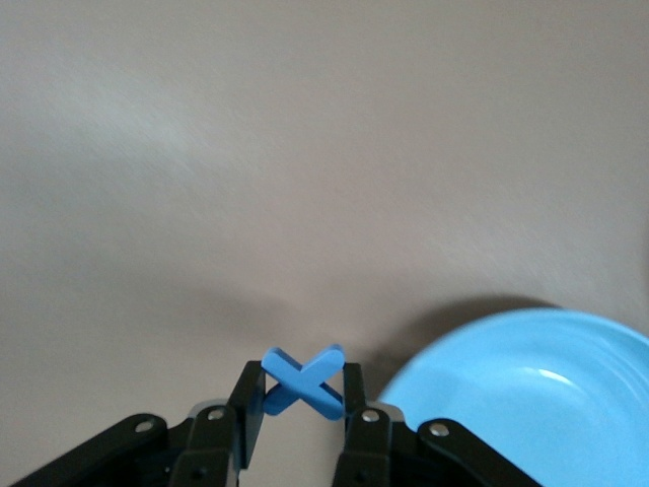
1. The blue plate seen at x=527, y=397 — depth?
About 22.2 centimetres
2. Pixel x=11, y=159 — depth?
About 22.3 centimetres
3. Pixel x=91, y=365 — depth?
About 22.9 centimetres
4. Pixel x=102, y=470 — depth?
About 9.2 centimetres
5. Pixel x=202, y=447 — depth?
About 9.6 centimetres
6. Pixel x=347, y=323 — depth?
About 22.7 centimetres
